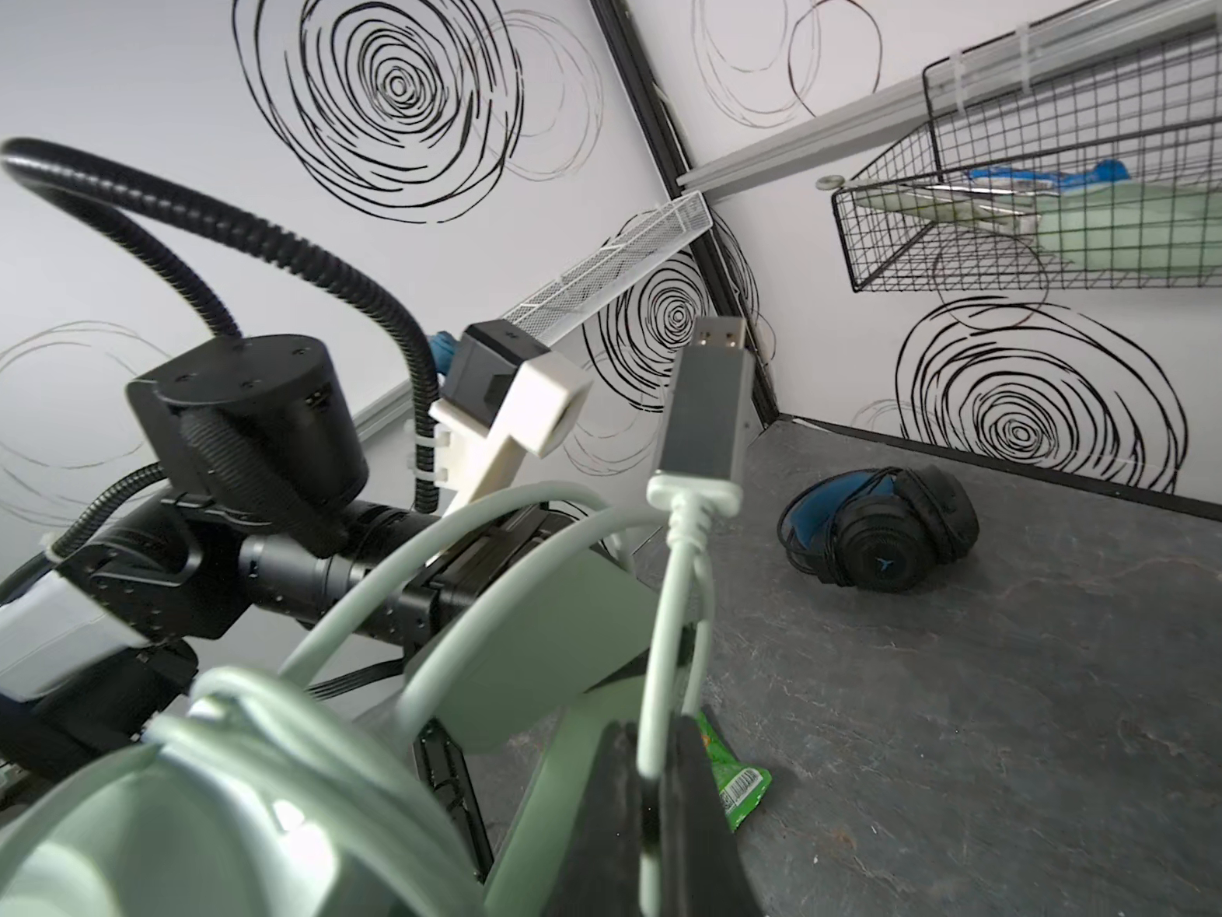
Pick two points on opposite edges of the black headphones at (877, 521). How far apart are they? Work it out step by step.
Physical span ~ 14.9 cm
Edges: (875, 469), (880, 591)
Span in the image = sqrt((880 - 875)**2 + (591 - 469)**2) = 122 px
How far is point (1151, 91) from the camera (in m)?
0.38
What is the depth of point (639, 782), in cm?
7.8
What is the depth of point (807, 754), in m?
0.49
